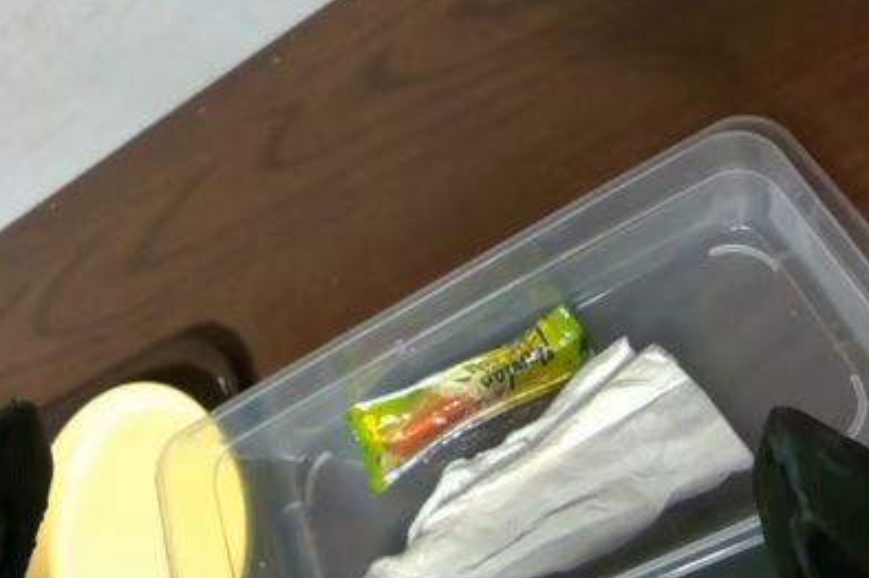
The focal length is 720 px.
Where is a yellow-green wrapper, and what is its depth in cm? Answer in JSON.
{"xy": [510, 376], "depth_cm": 35.4}
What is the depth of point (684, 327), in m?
0.344
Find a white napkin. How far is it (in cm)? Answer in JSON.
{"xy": [631, 444], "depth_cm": 32.1}
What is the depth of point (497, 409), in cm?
35.3
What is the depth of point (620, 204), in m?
0.319
